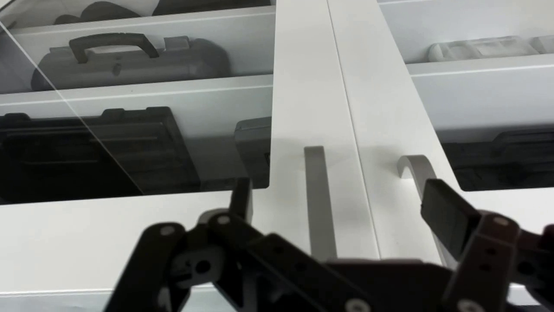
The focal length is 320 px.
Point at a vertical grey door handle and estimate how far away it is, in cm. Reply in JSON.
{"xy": [318, 195], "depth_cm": 18.7}
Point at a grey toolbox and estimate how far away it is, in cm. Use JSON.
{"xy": [191, 59], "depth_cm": 53.0}
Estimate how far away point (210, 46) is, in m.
0.567
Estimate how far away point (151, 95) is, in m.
0.416
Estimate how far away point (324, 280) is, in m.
0.077
